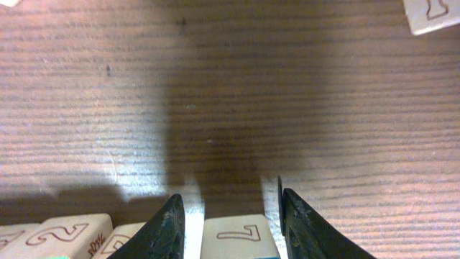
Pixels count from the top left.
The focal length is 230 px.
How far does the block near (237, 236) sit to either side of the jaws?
Right: 0.4 cm.
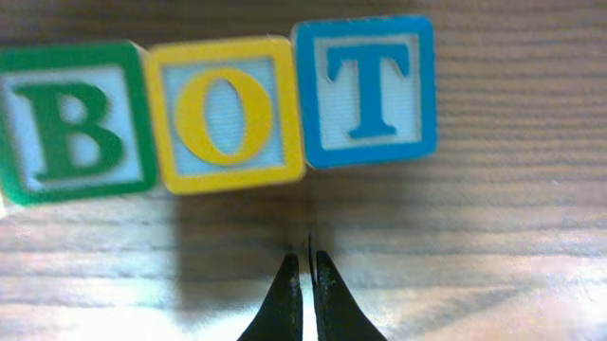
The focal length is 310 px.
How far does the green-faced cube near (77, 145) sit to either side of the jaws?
Left: 4.4 cm.
